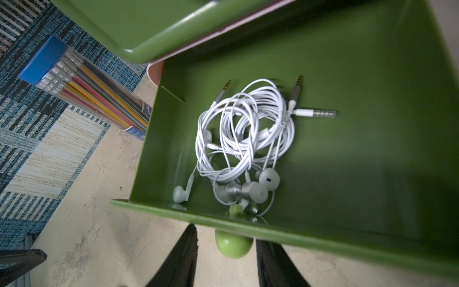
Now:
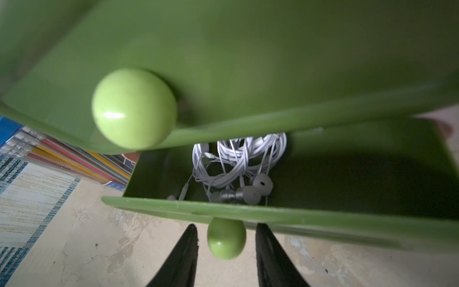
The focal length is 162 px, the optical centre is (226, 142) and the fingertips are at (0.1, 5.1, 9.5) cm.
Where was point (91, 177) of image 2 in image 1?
[115, 122]
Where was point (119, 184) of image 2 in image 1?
[138, 130]
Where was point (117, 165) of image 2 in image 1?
[137, 113]
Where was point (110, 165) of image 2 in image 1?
[131, 112]
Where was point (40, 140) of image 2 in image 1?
[71, 77]
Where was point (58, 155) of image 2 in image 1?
[89, 96]
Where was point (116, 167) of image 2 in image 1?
[136, 115]
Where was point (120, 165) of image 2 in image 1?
[139, 113]
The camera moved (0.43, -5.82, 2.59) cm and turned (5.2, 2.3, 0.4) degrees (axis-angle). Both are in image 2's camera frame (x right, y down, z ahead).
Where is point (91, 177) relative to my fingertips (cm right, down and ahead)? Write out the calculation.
Same point in image 1: (115, 122)
Lens distortion: small, but non-square pixels can throw off triangulation
Depth ≈ 25.4 cm
Right of the camera ≈ -21.3 cm
Down from the camera ≈ 5.2 cm
From the fingertips = (right, down, depth) − fingertips = (-21.3, 5.2, 25.4) − (0.1, 5.1, 9.5) = (-21.4, 0.1, 15.9) cm
Is that point where the fingertips would close? no
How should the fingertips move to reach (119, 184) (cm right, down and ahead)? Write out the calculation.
Same point in image 1: (138, 130)
Lens distortion: small, but non-square pixels can throw off triangulation
Depth ≈ 27.6 cm
Right of the camera ≈ -18.4 cm
Down from the camera ≈ 6.8 cm
From the fingertips = (right, down, depth) − fingertips = (-18.4, 6.8, 27.6) − (0.1, 5.1, 9.5) = (-18.5, 1.7, 18.1) cm
Is that point where the fingertips would close? no
